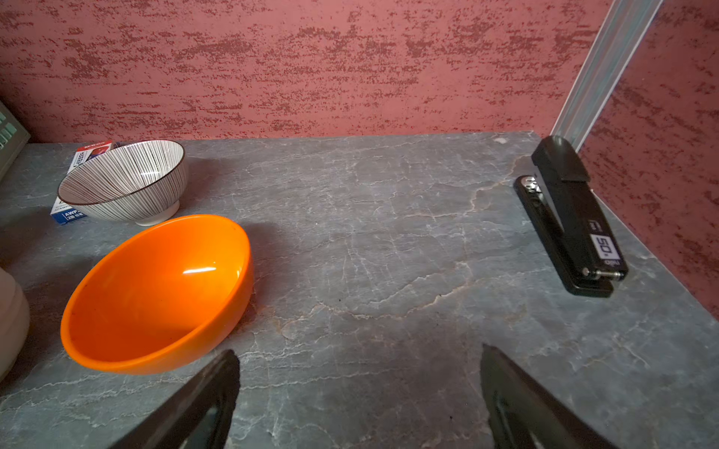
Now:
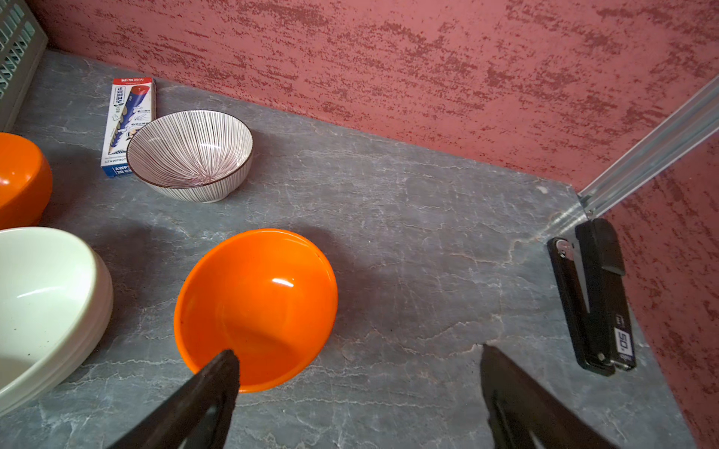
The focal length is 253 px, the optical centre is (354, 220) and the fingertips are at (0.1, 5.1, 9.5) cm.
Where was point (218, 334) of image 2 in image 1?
[121, 332]
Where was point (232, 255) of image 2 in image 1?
[142, 249]
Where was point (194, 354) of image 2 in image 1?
[90, 354]
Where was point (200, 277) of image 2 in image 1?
[100, 276]
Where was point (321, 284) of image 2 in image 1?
[235, 258]
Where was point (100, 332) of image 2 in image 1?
[10, 359]
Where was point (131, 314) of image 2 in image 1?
[56, 339]
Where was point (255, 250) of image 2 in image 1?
[170, 239]
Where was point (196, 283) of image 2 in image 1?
[95, 282]
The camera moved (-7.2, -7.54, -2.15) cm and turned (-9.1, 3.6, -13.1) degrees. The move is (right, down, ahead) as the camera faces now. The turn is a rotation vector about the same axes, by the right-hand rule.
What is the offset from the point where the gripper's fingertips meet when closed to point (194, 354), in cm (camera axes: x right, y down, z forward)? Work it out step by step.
Match in image 1: (90, 354)
Lens distortion: small
With the camera's turn undone = (90, 354) rotated by (9.1, -3.6, 13.1) degrees = (50, 250)
Parallax in x = 50 - 194 = -144 px
Pixels from centre = 50 - 354 = -304 px
Depth = (focal length * move right - pixels from centre * move ahead) / parallax = (253 * (-7.2) - (-304) * (-2.15)) / (-144) = (-1821.6 - 653.6) / (-144) = -2475.2 / (-144) = 17.2 cm
Right of the camera: about -11.0 cm
Down from the camera: about 8.6 cm
Offset = (right, down, depth) - fingertips = (-11.0, 8.6, 17.2) - (0.1, 5.1, 9.5) = (-11.1, 3.5, 7.7) cm
Between the fingers? no
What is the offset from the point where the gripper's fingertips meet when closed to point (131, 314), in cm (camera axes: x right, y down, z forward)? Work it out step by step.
Match in image 1: (56, 339)
Lens distortion: small
With the camera's turn undone = (56, 339) rotated by (9.1, -3.6, 13.1) degrees = (13, 228)
Parallax in x = 13 - 131 = -118 px
Pixels from centre = 13 - 354 = -341 px
Depth = (focal length * move right - pixels from centre * move ahead) / parallax = (253 * (-7.2) - (-341) * (-2.15)) / (-118) = (-1821.6 - 733.15) / (-118) = -2554.75 / (-118) = 21.7 cm
Right of the camera: about -19.3 cm
Down from the camera: about 7.6 cm
Offset = (right, down, depth) - fingertips = (-19.3, 7.6, 21.7) - (0.1, 5.1, 9.5) = (-19.4, 2.5, 12.2) cm
Between the fingers? no
